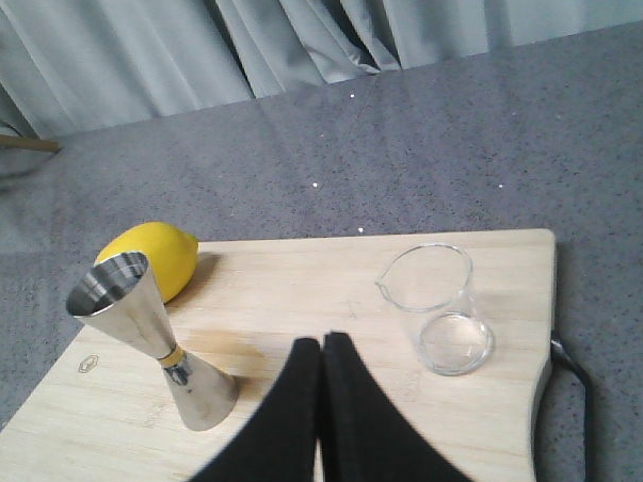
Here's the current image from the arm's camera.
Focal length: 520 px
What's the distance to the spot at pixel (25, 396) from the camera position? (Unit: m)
around 0.454 m
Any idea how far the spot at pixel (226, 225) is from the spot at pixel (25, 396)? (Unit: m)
around 0.230 m
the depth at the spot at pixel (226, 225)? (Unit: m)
around 0.538 m
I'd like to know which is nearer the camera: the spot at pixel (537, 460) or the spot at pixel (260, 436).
the spot at pixel (260, 436)
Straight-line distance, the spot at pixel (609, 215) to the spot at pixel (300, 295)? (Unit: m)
around 0.224 m
